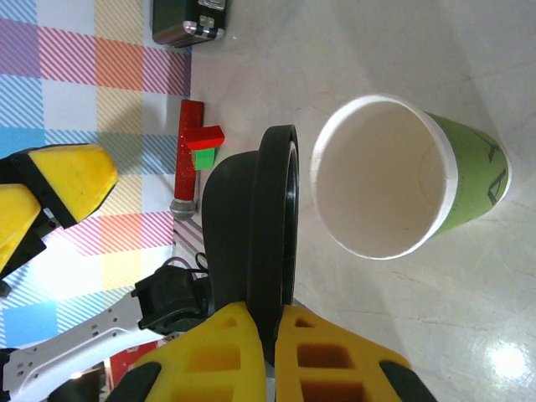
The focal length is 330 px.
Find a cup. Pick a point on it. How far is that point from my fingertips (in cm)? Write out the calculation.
Where the fingertips would meet: at (269, 326), depth ≈ 9.3 cm
Cup: at (403, 173), depth ≈ 24.3 cm
Ahead = object depth − fingertip depth = 24.3 − 9.3 = 15.0 cm
Right of the fingertips ≈ 10.2 cm
Down from the fingertips ≈ -5.6 cm
Total distance = √(ahead² + right² + down²) = √(15.0² + 10.2² + (-5.6)²) = 19.0 cm
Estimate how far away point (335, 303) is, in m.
0.355
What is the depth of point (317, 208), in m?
0.209
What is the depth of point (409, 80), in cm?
26.8
